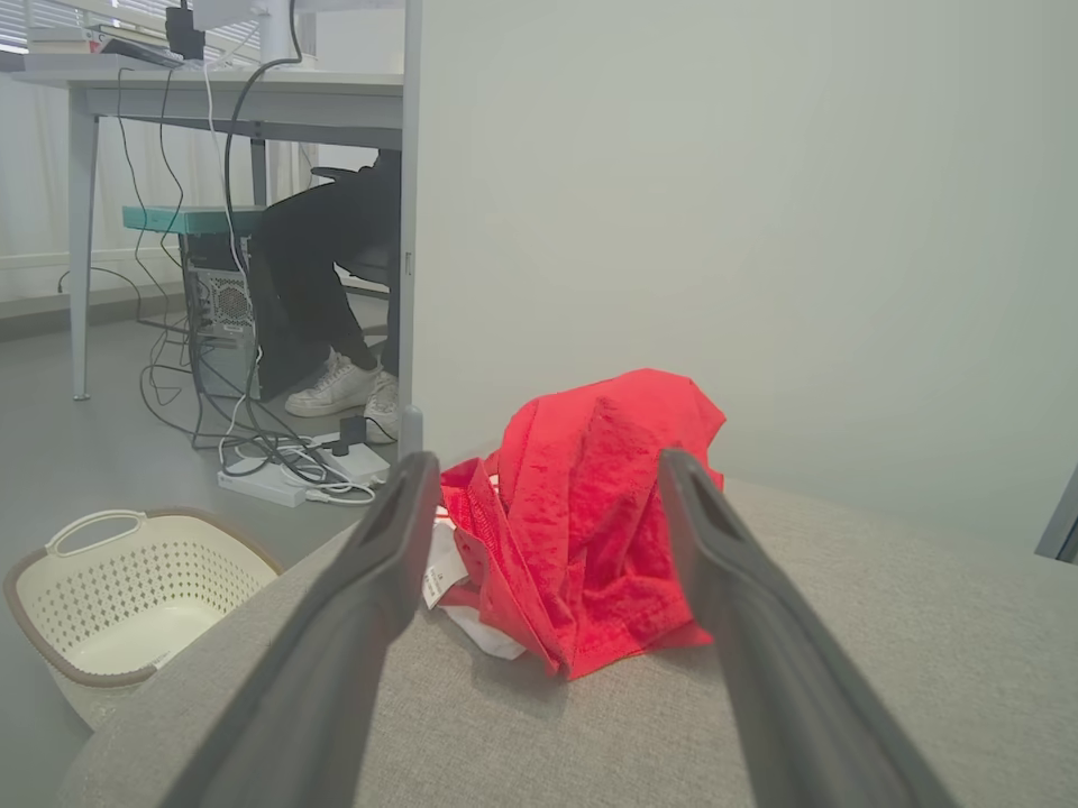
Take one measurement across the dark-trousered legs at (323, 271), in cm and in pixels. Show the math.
Physical span ≈ 62.1 cm
Edges: (323, 415), (324, 184)
Apparent span = √((324 − 323)² + (415 − 184)²) = 231 px
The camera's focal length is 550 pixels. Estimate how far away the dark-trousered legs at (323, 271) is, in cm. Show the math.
Distance from the camera = focal length × physical span / apparent span = 550 × 62.1 / 231 = 147.9 cm
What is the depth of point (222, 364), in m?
1.478
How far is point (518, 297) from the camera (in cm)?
84.4
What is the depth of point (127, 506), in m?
1.049
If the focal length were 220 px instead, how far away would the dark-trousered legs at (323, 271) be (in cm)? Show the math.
Distance from the camera = focal length × physical span / apparent span = 220 × 62.1 / 231 = 59.1 cm
